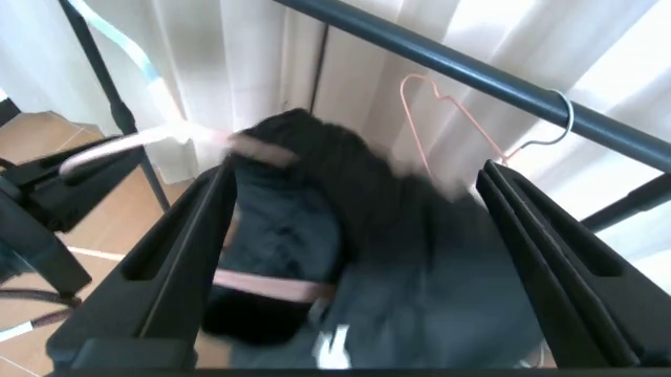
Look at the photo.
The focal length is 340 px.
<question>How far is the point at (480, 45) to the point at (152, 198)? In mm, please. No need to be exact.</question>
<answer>Looks like 1378 millimeters.</answer>
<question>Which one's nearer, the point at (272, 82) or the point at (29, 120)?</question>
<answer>The point at (272, 82) is the nearer one.</answer>
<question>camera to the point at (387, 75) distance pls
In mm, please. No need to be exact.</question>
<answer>Roughly 745 millimeters.</answer>
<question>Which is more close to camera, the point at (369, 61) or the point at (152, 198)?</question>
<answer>Pretty sure it's the point at (369, 61).</answer>
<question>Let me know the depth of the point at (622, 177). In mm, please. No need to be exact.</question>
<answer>Looks like 602 millimeters.</answer>
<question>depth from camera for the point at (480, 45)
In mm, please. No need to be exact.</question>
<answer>Around 603 millimeters.</answer>
